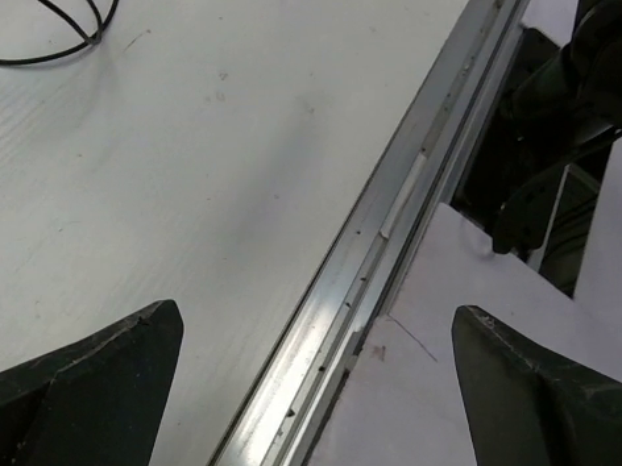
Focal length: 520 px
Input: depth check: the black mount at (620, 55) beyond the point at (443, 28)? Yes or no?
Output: No.
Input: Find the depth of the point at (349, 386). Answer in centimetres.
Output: Around 26.7 centimetres.
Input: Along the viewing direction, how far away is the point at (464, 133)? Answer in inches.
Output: Around 14.7 inches.
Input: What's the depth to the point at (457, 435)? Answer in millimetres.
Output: Around 278 millimetres.
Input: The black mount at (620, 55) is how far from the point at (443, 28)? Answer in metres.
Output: Around 0.158 metres.
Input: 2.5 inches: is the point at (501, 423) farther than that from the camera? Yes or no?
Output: Yes.
